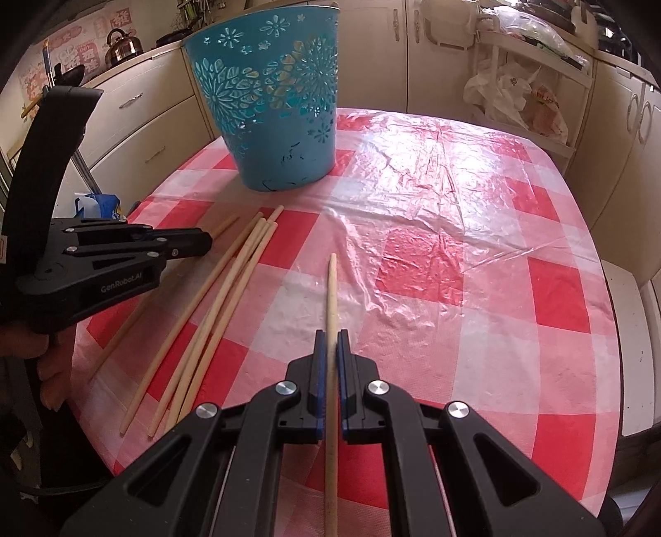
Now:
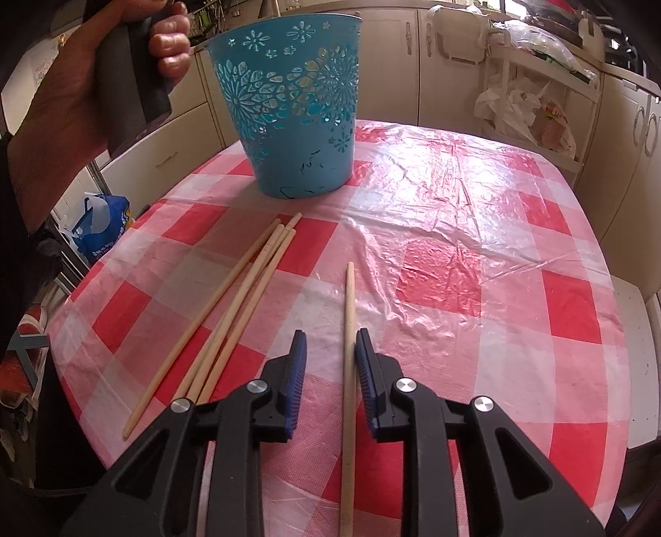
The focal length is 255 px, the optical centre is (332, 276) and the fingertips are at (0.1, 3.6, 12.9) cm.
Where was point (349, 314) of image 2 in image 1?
[331, 307]
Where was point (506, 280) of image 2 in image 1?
[490, 268]
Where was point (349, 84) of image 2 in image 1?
[328, 75]
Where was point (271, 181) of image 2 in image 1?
[253, 174]
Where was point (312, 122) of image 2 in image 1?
[290, 114]
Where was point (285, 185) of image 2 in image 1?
[267, 178]
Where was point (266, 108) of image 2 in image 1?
[244, 103]
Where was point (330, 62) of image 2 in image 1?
[307, 55]
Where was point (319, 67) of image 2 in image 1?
[295, 60]
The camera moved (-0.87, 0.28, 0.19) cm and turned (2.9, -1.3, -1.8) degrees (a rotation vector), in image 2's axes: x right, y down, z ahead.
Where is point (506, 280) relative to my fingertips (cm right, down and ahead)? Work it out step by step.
In image 1: (490, 268)
Lens distortion: too large to triangulate
Estimated depth ≈ 14.3 cm
Right of the camera ≈ 11.8 cm
Down from the camera ≈ 0.2 cm
Offset = (right, down, depth) − fingertips = (11.8, 0.2, 14.3) − (0.1, 3.6, 12.9) = (11.7, -3.4, 1.4) cm
Would closing now pinch that exact spot? no
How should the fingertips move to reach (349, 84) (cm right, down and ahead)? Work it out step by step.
In image 1: (328, 75)
Lens distortion: too large to triangulate
Estimated depth ≈ 15.7 cm
Right of the camera ≈ 1.3 cm
Down from the camera ≈ -15.0 cm
Offset = (right, down, depth) − fingertips = (1.3, -15.0, 15.7) − (0.1, 3.6, 12.9) = (1.2, -18.6, 2.8) cm
Would closing now pinch that exact spot? no
